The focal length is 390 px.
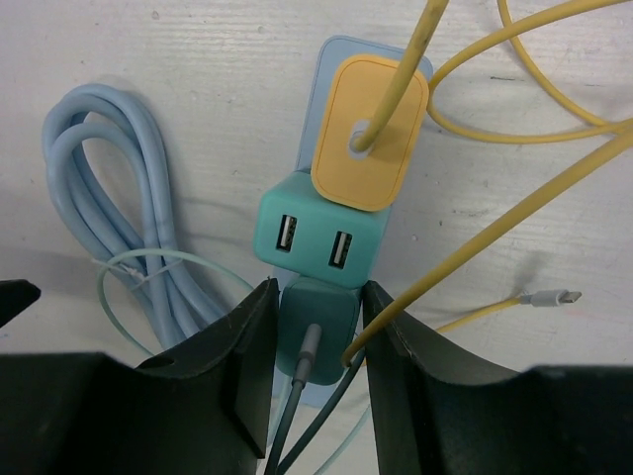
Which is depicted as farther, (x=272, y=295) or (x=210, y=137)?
(x=210, y=137)

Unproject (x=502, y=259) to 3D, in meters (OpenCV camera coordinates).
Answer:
(0.085, 0.008, 0.185)

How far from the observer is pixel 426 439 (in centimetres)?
6.2

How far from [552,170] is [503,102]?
0.120 feet

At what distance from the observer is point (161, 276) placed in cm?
19.1

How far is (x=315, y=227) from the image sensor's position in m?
0.120

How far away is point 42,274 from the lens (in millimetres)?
247

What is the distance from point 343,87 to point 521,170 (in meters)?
0.103

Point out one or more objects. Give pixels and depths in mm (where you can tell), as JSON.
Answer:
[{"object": "yellow cable", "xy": [514, 139]}, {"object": "lighter teal adapter", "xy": [318, 237], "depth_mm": 121}, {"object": "orange adapter", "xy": [361, 181], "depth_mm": 115}, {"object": "dark teal plug", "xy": [318, 309], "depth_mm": 132}, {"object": "light blue power strip", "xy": [326, 53], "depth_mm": 150}]

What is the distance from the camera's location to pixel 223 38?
177mm

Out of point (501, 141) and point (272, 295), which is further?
point (501, 141)

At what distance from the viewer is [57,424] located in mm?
31

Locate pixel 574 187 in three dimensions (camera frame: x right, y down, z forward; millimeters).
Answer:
(109, -25, 168)

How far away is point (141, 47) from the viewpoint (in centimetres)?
18.5

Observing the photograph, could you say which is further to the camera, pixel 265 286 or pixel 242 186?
pixel 242 186

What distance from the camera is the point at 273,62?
17.6cm

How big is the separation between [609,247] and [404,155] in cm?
12.6

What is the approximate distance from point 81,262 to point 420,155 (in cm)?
20.9
